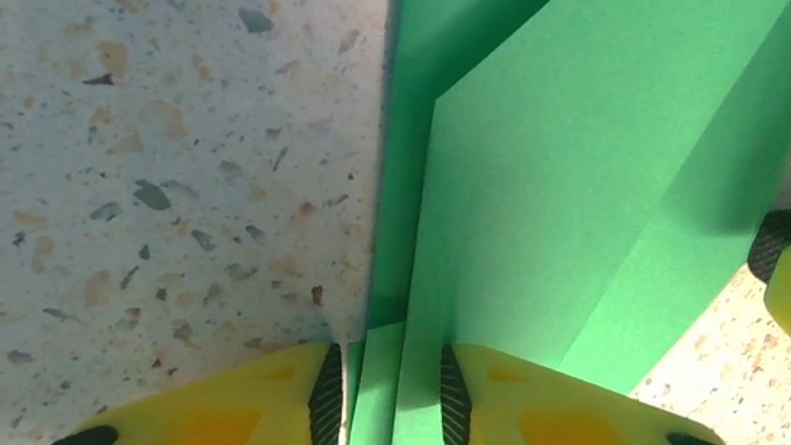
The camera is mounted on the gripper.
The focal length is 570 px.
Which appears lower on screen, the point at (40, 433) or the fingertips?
The point at (40, 433).

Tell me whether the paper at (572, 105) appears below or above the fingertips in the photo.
Above.

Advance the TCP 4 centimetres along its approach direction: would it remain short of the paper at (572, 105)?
No.

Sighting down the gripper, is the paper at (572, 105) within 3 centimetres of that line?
No.

